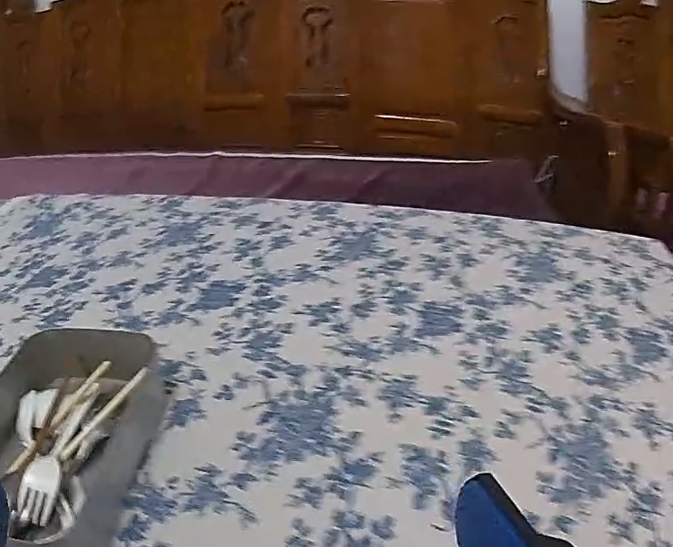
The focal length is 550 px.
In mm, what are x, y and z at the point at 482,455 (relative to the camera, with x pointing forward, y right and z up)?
(391, 114, -133)

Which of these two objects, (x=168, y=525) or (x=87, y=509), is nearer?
(x=87, y=509)

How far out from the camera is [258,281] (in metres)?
0.60

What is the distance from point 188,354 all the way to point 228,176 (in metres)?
0.82

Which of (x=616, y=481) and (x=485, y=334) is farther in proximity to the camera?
(x=485, y=334)

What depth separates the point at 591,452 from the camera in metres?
0.39

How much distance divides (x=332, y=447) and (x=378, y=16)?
1208 mm

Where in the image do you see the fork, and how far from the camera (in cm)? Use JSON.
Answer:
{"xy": [40, 495], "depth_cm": 29.7}

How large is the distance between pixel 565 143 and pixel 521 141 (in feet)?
0.77

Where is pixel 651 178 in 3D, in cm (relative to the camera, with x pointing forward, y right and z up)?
(88.3, 58.1, 18.1)

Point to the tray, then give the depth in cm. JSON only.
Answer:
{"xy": [137, 452], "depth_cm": 35.8}

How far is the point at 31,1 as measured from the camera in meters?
1.42

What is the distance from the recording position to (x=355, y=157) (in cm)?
134.7

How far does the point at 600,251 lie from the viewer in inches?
27.53

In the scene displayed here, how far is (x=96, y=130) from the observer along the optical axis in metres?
1.48

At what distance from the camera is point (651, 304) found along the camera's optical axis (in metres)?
0.59

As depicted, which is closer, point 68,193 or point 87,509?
point 87,509

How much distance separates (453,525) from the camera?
33.5cm

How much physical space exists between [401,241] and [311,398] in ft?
1.02
